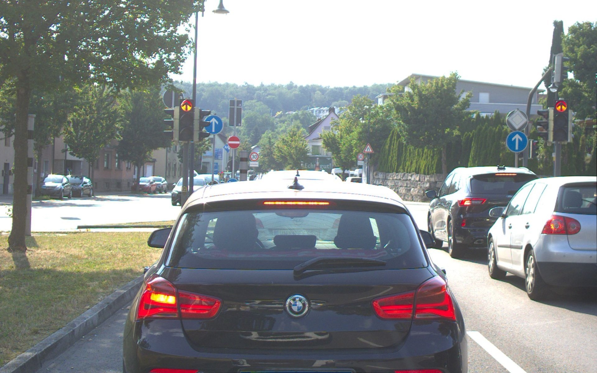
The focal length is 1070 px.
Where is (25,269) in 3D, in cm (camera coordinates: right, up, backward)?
(-374, -120, -1468)

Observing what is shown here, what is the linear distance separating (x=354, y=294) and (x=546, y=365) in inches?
159

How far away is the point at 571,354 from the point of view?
8934mm

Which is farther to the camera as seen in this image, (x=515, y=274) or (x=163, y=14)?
(x=163, y=14)

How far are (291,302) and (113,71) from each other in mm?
12781

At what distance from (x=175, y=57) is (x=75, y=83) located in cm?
202

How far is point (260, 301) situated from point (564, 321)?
6668 millimetres

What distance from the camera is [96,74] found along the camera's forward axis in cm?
1597

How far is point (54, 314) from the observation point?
1013 centimetres

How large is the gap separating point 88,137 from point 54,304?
66079mm

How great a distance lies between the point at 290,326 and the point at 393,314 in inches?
19.3

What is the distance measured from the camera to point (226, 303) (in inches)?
197

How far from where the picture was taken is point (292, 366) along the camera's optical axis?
4.78 metres

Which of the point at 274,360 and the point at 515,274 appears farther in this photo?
the point at 515,274

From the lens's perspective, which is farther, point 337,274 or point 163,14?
point 163,14

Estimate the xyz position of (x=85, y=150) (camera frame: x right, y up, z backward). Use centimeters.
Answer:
(-1536, 229, -7737)

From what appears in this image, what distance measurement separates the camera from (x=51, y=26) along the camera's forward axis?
15415 millimetres

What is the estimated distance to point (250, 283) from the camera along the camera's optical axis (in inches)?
195

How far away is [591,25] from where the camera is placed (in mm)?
54853

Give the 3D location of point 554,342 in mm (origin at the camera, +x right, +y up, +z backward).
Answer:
(2311, -1419, -9532)

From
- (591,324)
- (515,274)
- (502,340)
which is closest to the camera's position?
(502,340)

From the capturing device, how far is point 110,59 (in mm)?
16714

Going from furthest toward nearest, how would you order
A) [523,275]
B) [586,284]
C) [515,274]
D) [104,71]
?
1. [104,71]
2. [515,274]
3. [523,275]
4. [586,284]
